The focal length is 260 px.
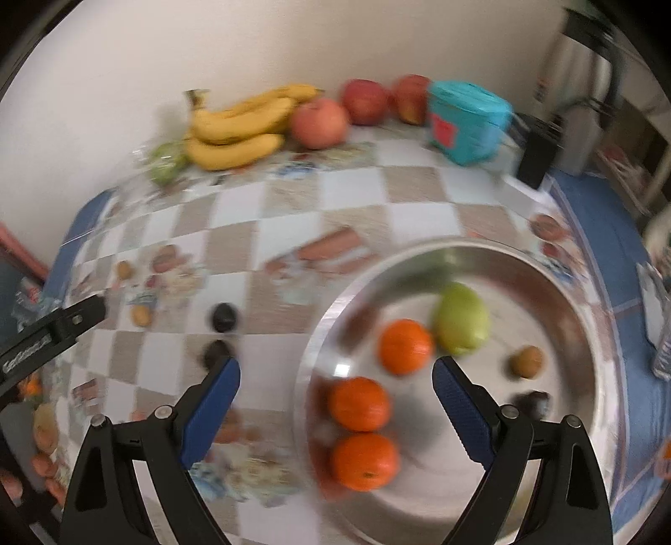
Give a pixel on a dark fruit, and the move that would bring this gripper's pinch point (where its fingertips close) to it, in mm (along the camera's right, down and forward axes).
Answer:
(531, 402), offset (136, 43, -4)

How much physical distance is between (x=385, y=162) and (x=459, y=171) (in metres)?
0.088

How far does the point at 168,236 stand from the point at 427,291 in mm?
307

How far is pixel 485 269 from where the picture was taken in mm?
176

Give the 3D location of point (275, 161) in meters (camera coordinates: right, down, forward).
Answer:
(-0.077, -0.165, 0.301)

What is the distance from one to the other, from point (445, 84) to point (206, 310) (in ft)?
1.142

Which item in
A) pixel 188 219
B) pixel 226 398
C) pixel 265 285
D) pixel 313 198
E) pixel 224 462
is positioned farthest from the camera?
pixel 188 219

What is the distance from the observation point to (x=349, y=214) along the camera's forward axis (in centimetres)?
23.8

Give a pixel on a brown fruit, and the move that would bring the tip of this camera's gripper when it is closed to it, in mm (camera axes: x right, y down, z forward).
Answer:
(526, 361), offset (133, 15, 8)

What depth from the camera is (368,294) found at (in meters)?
0.177

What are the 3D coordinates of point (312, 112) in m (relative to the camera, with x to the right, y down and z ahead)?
(-0.026, -0.211, 0.255)

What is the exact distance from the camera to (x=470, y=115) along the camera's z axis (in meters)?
0.190

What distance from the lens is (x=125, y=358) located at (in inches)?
8.40

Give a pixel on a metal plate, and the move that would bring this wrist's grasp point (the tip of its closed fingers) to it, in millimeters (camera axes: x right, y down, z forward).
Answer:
(542, 307), offset (165, -21, 27)

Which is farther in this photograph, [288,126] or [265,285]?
[288,126]

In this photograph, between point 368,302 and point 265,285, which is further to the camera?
point 265,285

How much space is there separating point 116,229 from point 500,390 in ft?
1.820

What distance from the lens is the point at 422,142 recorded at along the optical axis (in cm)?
27.8

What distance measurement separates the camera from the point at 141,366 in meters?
0.206

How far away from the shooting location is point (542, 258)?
7.34 inches

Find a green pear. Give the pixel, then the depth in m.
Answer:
(461,318), 0.147 m
